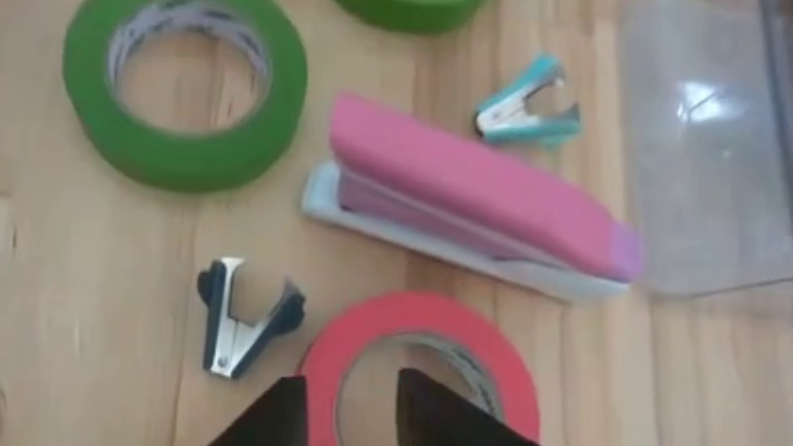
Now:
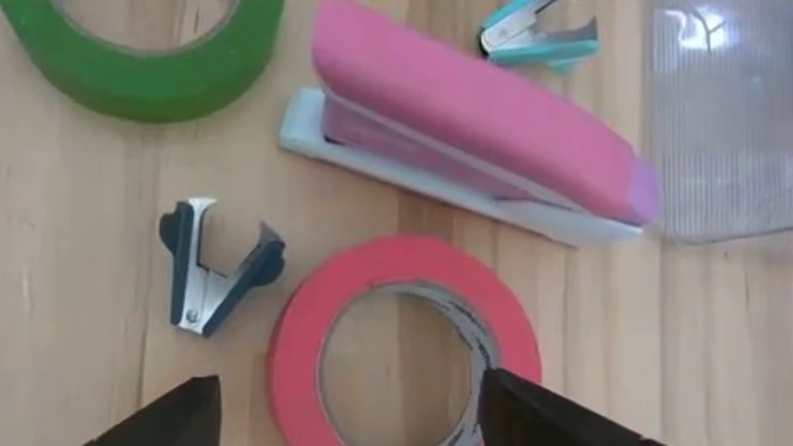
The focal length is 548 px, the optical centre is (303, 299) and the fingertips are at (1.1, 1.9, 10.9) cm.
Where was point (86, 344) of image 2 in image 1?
[128, 386]
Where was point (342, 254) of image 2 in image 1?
[356, 308]
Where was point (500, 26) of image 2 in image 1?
[493, 110]
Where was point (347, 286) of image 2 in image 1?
[361, 337]
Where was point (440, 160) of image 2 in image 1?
[443, 226]
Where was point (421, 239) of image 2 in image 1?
[428, 295]
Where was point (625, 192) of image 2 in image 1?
[609, 253]
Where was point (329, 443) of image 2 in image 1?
out of view
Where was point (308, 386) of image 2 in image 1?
[327, 428]
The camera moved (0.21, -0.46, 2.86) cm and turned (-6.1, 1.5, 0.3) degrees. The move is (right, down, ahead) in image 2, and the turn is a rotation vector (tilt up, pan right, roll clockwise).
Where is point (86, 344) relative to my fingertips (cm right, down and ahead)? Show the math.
In image 1: (128, 386)
Lens distortion: small
Without the rotation = (128, 386) rotated by (6.1, -1.5, -0.3) degrees = (114, 328)
Disparity in x = 114 - 86 = 28 px
Pixels from centre = 114 - 303 = -189 px
Depth = (focal length · move right - pixels from centre · move ahead) / disparity = (548 · 0.21 - (-189) · 2.86) / 28 = (115.08 - (-540.54)) / 28 = 655.62 / 28 = 23.4 cm
Right of the camera = (x - centre x) · depth / focal length = (86 - 303) · 23.4 / 548 = -9.3 cm
Down from the camera = (y - centre y) · depth / focal length = (344 - 299) · 23.4 / 548 = 1.9 cm
From the fingertips = (right, down, depth) - fingertips = (-9.3, 1.9, 23.4) - (1.1, 1.9, 10.9) = (-10.4, 0.0, 12.5) cm
Is that point where the fingertips would close? no
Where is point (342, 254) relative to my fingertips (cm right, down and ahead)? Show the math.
In image 1: (356, 308)
Lens distortion: small
Without the rotation = (356, 308) rotated by (6.1, -1.5, -0.3) degrees = (342, 249)
Disparity in y = 249 - 254 = -5 px, too small to triangulate
Estimated depth ≈ 22.4 cm
Right of the camera = (x - centre x) · depth / focal length = (342 - 303) · 22.4 / 548 = 1.6 cm
Down from the camera = (y - centre y) · depth / focal length = (254 - 299) · 22.4 / 548 = -1.8 cm
From the fingertips = (right, down, depth) - fingertips = (1.6, -1.8, 22.4) - (1.1, 1.9, 10.9) = (0.5, -3.7, 11.5) cm
Is that point where the fingertips would close? no
